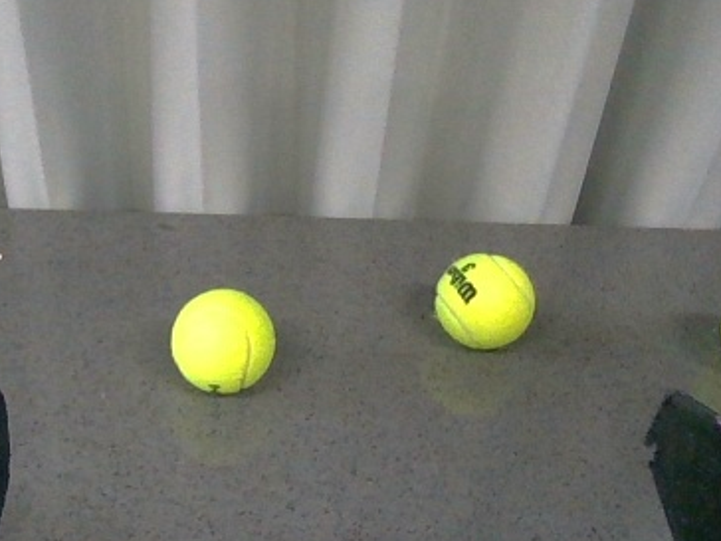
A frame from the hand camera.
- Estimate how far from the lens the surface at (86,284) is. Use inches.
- Estimated at 23.7 in.
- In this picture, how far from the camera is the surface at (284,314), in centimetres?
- Depth: 60.2 cm.
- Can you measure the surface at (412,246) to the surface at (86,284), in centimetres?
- Just about 28.7 cm.
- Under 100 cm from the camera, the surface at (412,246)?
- Yes.
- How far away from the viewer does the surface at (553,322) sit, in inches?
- That's 25.2 in.
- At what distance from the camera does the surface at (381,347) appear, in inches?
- About 22.9 in from the camera.
